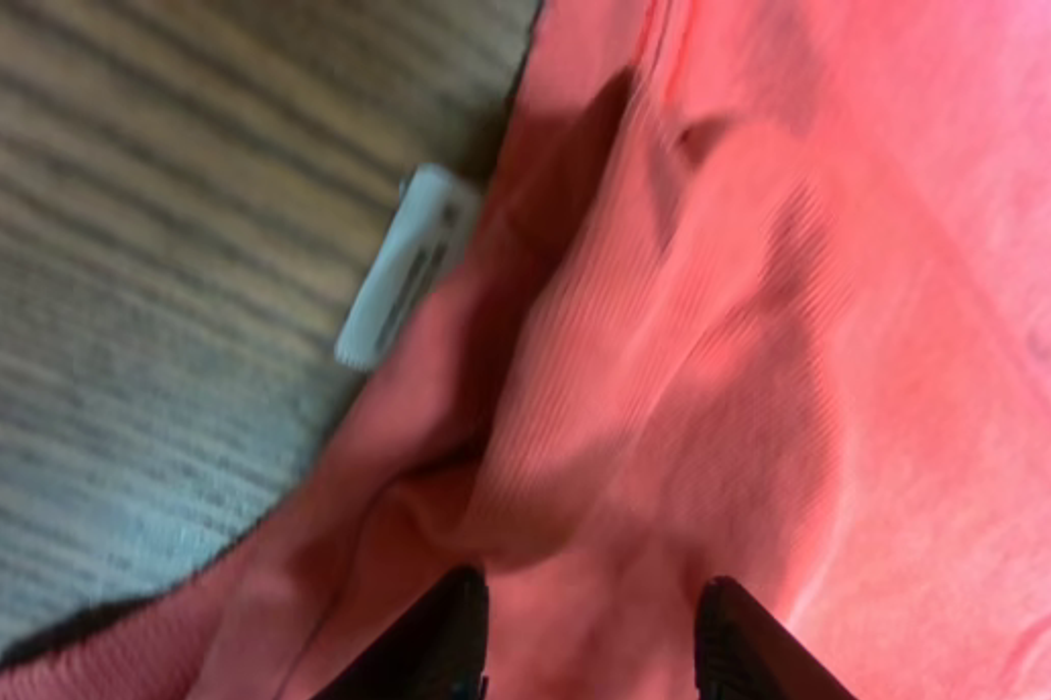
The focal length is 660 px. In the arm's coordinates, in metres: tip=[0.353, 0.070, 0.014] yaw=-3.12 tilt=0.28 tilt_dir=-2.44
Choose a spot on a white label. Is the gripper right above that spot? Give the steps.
White label: pixel (434, 222)
Going straight down, the gripper lands at: (570, 543)
Offset right in the picture ≈ -0.019 m
Offset up in the picture ≈ 0.051 m
Picture right, in the arm's axes = (cos(yaw), sin(yaw)) = (cos(-3.12), sin(-3.12)) = (-1.000, -0.022)
Picture up, in the arm's axes = (-sin(yaw), cos(yaw)) = (0.022, -1.000)
Move = offset right * picture right + offset up * picture up = -0.019 * (-1.000, -0.022) + 0.051 * (0.022, -1.000) = (0.020, -0.051) m
New position = tip + move = (0.353, 0.070) + (0.020, -0.051) = (0.373, 0.019) m
Length of the move = sqrt(0.020^2 + (-0.051)^2) = 0.055 m
Lined up (within 0.02 m)? 0.055 >= 0.02, so no
